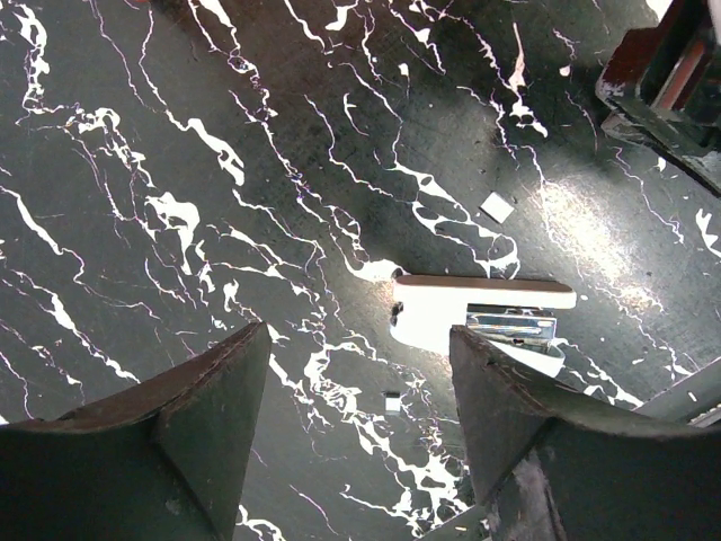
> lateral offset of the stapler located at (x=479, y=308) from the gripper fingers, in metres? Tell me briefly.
From here, 0.070 metres to the right.
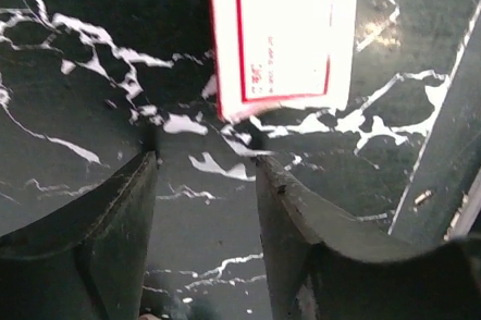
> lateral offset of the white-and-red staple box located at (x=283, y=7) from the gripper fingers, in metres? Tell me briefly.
From here, 0.022 metres to the right.
